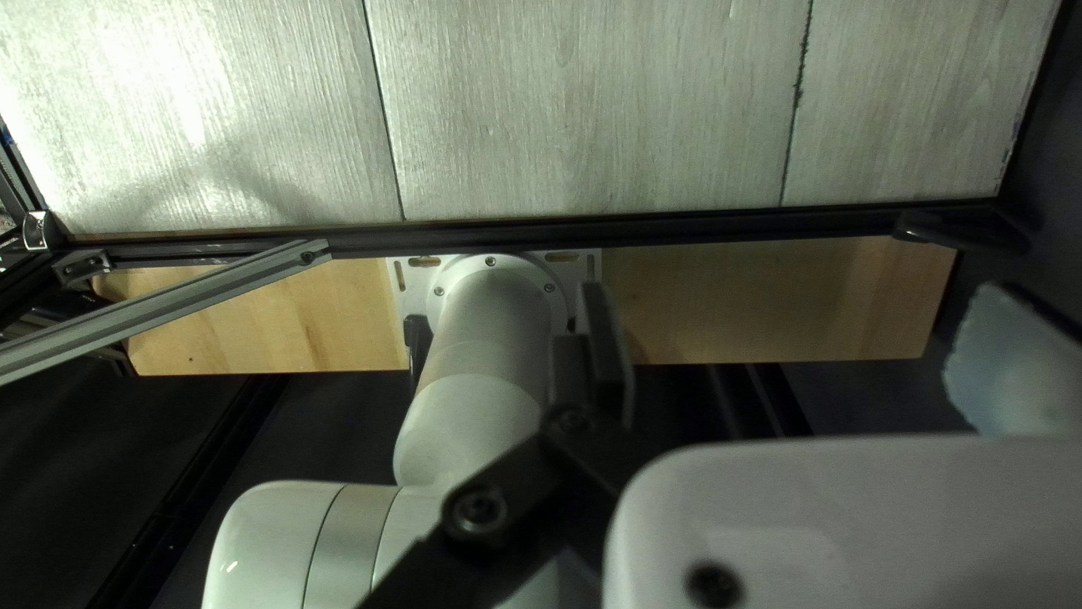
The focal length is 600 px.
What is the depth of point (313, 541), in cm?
29.6
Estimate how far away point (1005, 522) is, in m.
0.07
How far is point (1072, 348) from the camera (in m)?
0.12
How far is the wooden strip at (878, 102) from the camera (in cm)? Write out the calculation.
Real size ≈ 15.6 cm
Endpoints: (799, 102), (1025, 102)
Size in pixels = 1025 − 799 = 226 px
Depth = focal length × real size / size in pixels = 600 × 15.6 / 226 = 41.4 cm
